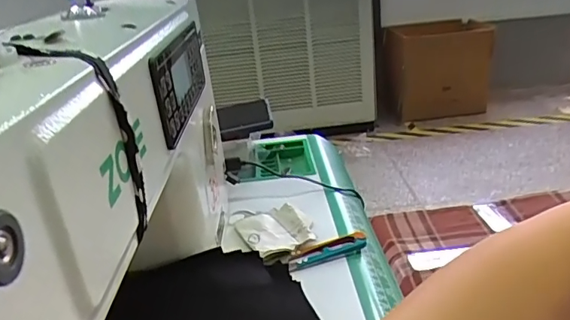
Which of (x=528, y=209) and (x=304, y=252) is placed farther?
(x=528, y=209)

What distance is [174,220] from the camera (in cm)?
35.2

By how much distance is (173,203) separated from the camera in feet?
1.149

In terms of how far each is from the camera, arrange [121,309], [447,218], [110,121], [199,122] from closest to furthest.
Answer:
1. [110,121]
2. [121,309]
3. [199,122]
4. [447,218]

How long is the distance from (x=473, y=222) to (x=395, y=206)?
1.589 meters

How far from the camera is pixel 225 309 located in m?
0.321

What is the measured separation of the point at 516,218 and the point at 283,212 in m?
0.782

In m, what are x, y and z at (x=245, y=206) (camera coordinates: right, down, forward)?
(-0.043, 0.051, 0.556)

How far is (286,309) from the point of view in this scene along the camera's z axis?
33.4 cm

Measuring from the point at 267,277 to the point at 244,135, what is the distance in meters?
0.281

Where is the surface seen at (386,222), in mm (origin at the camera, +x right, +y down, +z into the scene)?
(223, 137, 1107)

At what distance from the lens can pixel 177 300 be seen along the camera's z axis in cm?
32.0

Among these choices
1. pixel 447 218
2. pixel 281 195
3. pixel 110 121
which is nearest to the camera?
pixel 110 121

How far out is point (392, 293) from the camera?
407 millimetres

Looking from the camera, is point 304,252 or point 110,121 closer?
point 110,121

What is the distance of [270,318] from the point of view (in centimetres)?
32.6

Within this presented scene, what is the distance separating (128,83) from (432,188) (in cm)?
259.1

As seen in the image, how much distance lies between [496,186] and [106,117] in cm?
268.4

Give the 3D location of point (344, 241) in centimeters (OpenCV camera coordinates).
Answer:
(5.3, 7.3, 45.3)

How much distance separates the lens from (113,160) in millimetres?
203

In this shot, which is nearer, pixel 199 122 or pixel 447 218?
pixel 199 122

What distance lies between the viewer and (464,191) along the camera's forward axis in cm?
262.7

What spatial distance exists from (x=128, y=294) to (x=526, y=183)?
263.5 cm
